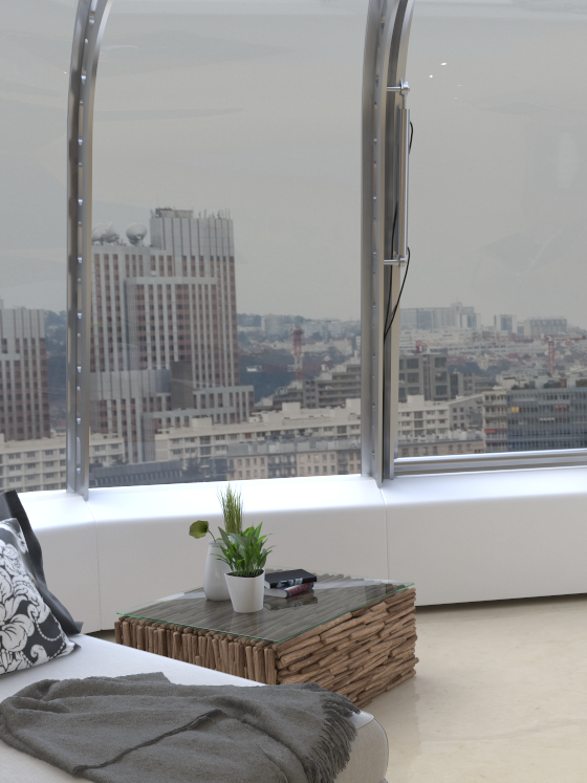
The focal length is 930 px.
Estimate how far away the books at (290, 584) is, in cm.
412.9
